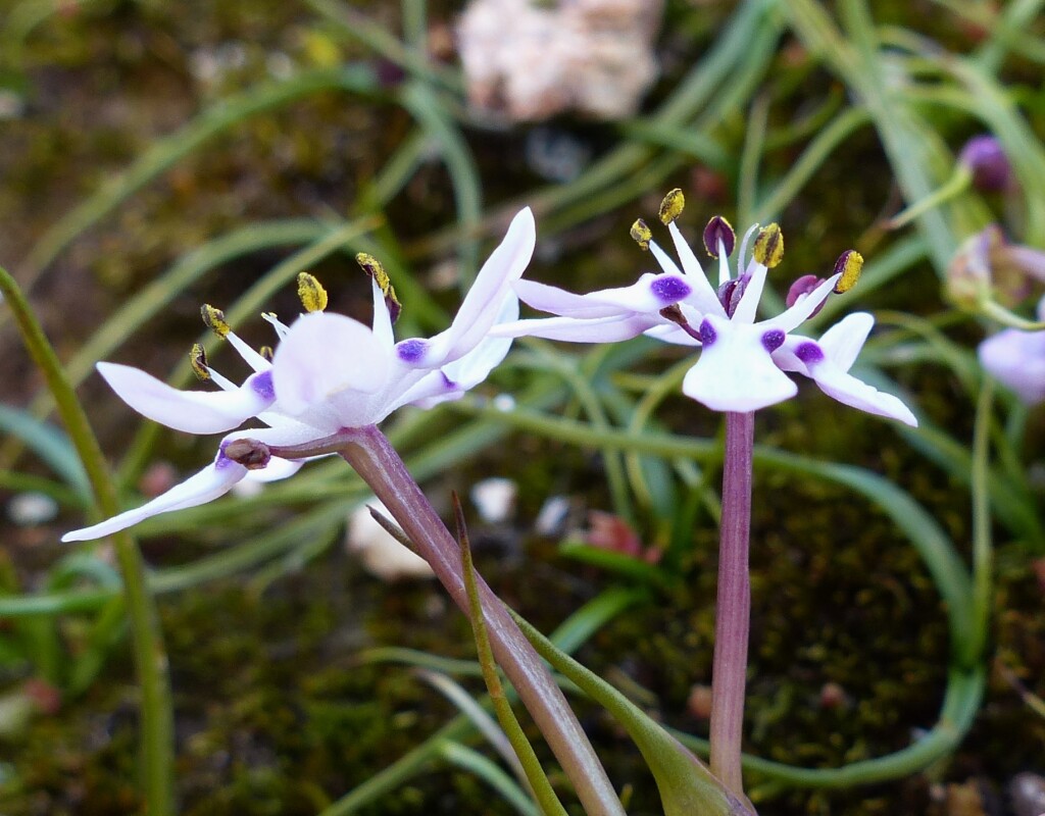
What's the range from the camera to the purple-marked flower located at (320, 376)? Its depth is about 56 millimeters.
